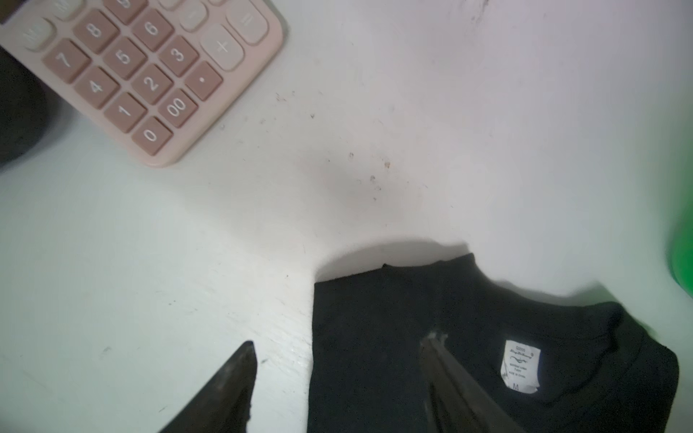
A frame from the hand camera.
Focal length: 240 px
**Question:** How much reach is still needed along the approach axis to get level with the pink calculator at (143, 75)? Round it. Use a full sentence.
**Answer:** For the fingertips to be even with the pink calculator at (143, 75), the arm must advance 4 in.

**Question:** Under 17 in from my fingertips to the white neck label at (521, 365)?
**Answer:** Yes

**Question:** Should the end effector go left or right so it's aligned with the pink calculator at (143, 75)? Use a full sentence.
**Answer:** The pink calculator at (143, 75) lies to the gripper's left.

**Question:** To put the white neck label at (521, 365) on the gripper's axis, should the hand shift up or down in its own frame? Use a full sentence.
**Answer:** For pointing at the white neck label at (521, 365), the required vertical shift in the gripper frame is down.

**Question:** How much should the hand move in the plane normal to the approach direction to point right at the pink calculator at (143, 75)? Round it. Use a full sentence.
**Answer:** Aligning the claw with the pink calculator at (143, 75) in gripper coordinates takes 4 in to the left and 4 in up.

